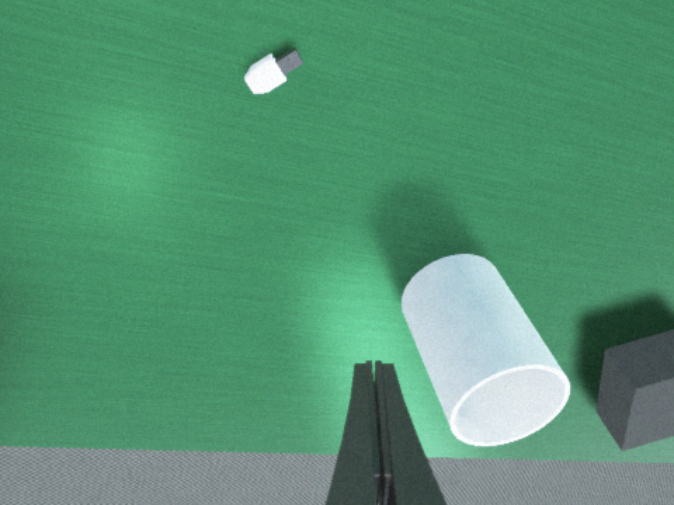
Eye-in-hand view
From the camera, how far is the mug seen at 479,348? Somewhere near 0.352 meters.
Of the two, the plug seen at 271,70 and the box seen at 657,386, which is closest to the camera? The plug is the nearer one.
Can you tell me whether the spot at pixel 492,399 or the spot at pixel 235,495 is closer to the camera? Should be the spot at pixel 492,399.
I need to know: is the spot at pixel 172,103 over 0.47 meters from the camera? No.
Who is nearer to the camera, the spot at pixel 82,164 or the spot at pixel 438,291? The spot at pixel 82,164 is the nearer one.
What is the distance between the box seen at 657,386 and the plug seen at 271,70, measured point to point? approx 0.408 meters
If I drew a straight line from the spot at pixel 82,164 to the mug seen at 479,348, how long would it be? Just about 0.251 meters.
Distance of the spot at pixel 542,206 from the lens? The spot at pixel 542,206 sits about 0.406 meters away.
